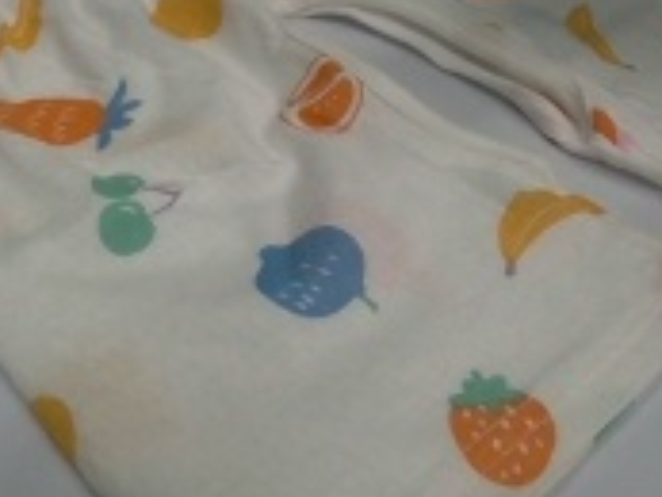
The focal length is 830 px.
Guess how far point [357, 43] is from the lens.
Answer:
Around 11.6 in.
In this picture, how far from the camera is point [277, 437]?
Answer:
That's 6.7 in.
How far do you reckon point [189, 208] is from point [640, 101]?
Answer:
Approximately 6.5 in.
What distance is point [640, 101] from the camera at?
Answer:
I'd estimate 11.5 in.
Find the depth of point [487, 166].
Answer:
I'd say 9.7 in.
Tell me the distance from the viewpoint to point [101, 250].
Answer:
About 8.0 in.
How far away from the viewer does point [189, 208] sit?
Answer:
Point [189, 208] sits about 8.6 in away.
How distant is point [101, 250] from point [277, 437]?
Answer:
Estimated: 2.7 in.
